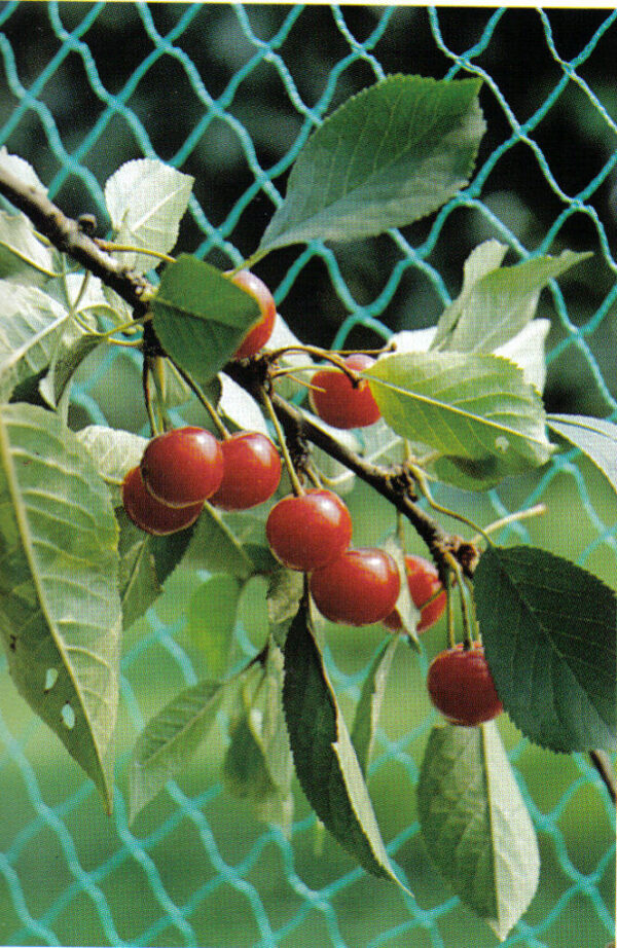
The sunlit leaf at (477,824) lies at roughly 381 millimetres from the camera.
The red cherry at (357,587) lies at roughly 328 millimetres from the camera.
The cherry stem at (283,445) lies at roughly 324 millimetres from the camera.
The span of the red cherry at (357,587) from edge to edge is 19 millimetres.
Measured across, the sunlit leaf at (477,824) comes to 27 millimetres.
